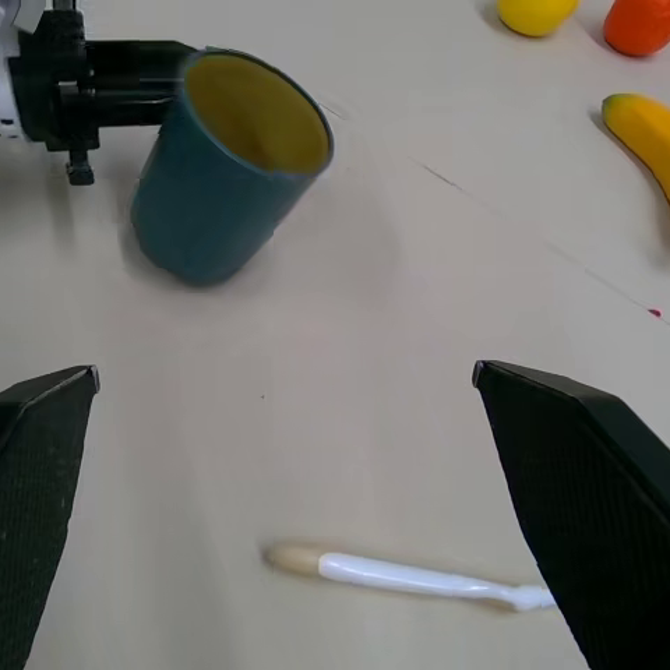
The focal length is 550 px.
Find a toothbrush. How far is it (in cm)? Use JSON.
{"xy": [415, 575], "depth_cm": 25.7}
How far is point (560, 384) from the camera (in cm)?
8.1
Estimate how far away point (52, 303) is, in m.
0.29
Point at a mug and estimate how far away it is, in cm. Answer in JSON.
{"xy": [224, 168], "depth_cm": 23.4}
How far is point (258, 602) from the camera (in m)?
0.24
